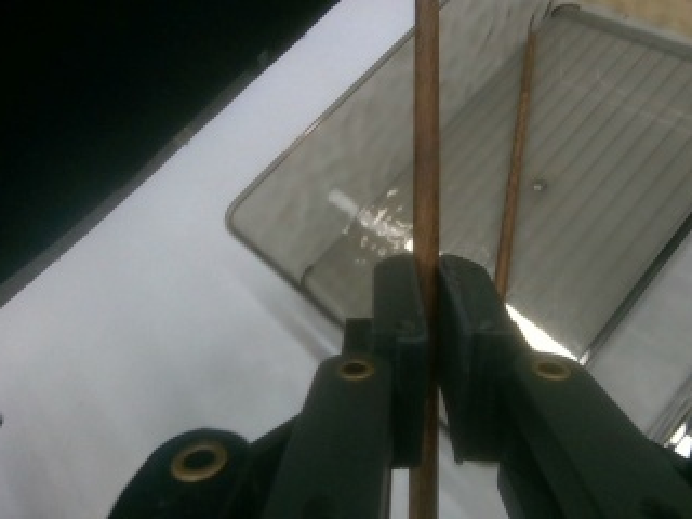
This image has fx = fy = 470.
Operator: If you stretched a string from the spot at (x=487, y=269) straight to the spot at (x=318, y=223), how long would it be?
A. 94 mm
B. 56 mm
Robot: A.
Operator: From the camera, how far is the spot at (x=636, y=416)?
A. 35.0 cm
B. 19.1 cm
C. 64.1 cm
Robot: B.
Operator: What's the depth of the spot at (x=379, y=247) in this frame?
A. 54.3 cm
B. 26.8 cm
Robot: B.
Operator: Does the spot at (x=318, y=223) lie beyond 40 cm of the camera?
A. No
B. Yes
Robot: A.
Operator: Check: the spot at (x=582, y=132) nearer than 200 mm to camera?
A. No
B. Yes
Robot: A.
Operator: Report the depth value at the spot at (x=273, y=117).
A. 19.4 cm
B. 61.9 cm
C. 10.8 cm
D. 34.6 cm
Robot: D.
